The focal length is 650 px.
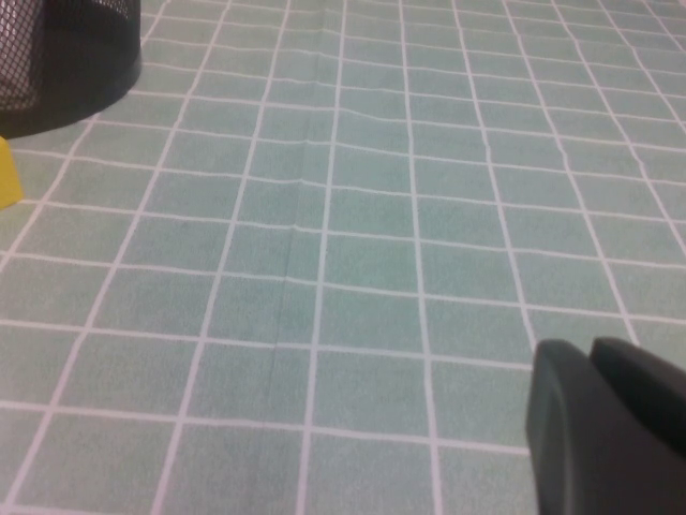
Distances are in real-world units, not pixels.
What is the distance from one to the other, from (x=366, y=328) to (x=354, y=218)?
0.260ft

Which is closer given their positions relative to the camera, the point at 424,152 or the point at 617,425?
the point at 617,425

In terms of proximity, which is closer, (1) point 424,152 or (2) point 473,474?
(2) point 473,474

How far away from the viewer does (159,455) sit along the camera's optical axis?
0.23 metres

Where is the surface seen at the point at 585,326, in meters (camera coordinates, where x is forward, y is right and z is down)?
(0.303, 0.113, 0.026)

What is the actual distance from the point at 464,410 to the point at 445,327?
0.145 feet

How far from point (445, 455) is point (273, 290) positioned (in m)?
0.11

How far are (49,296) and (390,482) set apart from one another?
16.6 cm

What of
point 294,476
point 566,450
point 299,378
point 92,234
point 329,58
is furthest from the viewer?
point 329,58

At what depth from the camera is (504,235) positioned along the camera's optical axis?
347mm

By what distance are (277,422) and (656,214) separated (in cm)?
25.7

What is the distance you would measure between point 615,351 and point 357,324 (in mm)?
186

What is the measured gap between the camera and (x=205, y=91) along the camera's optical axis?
1.410 feet

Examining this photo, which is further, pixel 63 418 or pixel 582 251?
pixel 582 251

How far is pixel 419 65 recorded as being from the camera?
1.601 ft

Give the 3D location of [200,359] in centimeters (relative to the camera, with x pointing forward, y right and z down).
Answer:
(26.7, -5.7, 3.6)

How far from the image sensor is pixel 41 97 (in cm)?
37.2

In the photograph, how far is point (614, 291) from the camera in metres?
0.32

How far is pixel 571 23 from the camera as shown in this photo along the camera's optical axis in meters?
0.58

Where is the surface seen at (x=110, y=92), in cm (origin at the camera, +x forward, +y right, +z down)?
(40.7, -14.3, -11.1)

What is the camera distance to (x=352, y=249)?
328mm

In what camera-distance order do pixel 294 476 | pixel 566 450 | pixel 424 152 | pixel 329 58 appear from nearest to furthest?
pixel 566 450
pixel 294 476
pixel 424 152
pixel 329 58

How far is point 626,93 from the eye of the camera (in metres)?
0.48
